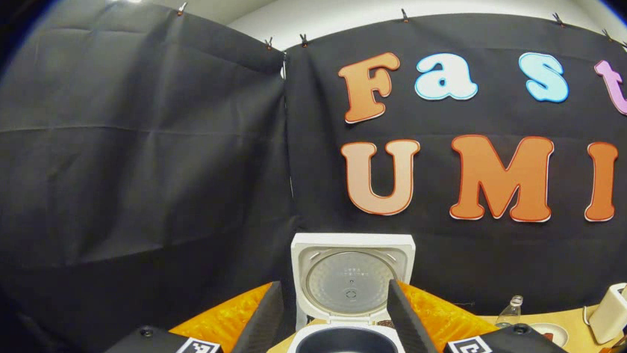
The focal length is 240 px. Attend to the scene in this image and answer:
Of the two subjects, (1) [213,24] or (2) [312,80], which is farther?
(2) [312,80]

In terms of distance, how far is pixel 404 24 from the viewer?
783 mm

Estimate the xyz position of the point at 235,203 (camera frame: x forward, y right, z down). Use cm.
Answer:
(88.1, -30.2, 11.2)

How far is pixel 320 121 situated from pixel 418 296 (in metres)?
1.054

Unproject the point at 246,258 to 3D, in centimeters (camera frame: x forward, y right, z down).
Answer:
(89.2, -27.8, 37.2)

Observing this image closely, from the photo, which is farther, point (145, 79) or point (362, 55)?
point (362, 55)

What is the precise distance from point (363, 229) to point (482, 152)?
0.579 metres

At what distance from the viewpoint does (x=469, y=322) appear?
0.072m

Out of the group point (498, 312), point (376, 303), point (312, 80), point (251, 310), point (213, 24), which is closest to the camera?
point (251, 310)

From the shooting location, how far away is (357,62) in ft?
3.079

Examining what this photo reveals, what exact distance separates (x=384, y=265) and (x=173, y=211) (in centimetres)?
62.3

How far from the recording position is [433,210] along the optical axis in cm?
72.8

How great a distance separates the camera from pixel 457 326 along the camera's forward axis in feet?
0.236

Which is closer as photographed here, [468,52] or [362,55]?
[468,52]

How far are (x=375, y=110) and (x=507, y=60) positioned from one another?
57.9cm

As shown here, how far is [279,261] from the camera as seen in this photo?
3.409 ft

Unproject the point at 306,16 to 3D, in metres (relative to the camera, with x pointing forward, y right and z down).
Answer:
(1.168, -0.069, -1.122)

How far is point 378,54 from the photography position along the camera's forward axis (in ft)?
2.851

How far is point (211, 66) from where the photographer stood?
2.649 ft

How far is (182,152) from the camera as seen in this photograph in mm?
692

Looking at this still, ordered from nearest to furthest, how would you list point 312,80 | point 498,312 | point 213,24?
point 498,312, point 213,24, point 312,80

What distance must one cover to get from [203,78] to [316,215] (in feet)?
2.757

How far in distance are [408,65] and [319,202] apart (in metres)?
0.779
